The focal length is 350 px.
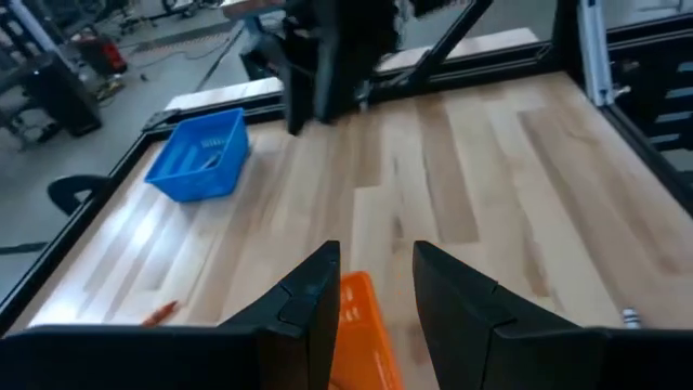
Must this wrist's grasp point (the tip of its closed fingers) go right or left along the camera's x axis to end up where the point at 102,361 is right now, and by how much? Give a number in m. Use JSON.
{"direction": "left", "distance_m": 0.034}

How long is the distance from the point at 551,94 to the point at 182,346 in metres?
0.574

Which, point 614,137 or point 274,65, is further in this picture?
point 614,137

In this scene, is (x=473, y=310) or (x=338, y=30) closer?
(x=473, y=310)

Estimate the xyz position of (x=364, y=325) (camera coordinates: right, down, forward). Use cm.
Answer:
(1.4, 11.3, 31.0)

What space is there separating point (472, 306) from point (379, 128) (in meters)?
0.482

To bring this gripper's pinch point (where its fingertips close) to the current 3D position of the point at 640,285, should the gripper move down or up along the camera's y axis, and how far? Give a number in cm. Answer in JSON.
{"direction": "down", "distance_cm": 5.2}

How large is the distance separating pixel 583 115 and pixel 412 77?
0.244 meters

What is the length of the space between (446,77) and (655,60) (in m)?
0.292

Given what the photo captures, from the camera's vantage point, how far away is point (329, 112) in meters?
0.232

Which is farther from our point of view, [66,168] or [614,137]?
[66,168]

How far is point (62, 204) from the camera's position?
22.22 inches

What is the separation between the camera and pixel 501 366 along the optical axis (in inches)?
2.27

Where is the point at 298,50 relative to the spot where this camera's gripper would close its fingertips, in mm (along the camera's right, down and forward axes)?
(-49, -134, 163)

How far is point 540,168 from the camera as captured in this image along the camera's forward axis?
15.68 inches

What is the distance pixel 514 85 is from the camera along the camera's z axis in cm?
53.3

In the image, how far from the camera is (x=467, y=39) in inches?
26.68

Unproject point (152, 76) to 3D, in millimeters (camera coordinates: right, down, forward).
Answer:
(-2074, -1281, 3670)

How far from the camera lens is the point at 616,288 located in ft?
0.934

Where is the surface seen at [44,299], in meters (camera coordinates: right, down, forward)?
(-0.374, 0.125, 0.428)

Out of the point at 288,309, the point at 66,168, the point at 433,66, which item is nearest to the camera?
the point at 288,309

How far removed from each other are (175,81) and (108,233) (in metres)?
3.379

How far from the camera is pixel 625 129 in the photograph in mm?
409

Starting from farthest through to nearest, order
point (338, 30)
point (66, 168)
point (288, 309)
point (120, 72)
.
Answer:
point (120, 72) > point (66, 168) > point (338, 30) > point (288, 309)

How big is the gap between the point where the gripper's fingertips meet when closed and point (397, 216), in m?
0.291

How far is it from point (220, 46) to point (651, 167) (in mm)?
4119

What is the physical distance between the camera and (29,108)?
3.212 meters
